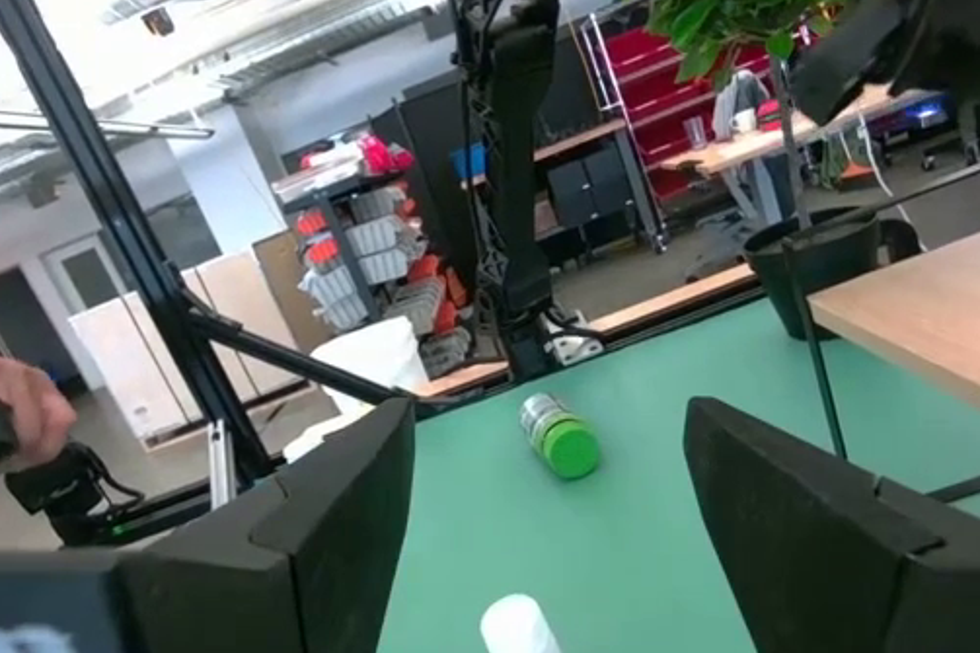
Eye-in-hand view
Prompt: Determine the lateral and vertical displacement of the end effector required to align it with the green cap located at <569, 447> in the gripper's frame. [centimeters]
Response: right: 5.6cm and down: 22.9cm

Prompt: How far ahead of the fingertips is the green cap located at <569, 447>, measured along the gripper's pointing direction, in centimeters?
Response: 34.9cm

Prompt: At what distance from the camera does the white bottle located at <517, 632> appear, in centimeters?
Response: 30.3cm

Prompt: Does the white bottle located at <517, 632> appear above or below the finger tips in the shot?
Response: below

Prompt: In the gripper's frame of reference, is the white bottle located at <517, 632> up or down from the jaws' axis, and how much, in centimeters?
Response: down: 19.5cm

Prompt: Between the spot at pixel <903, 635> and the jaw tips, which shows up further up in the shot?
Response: the jaw tips

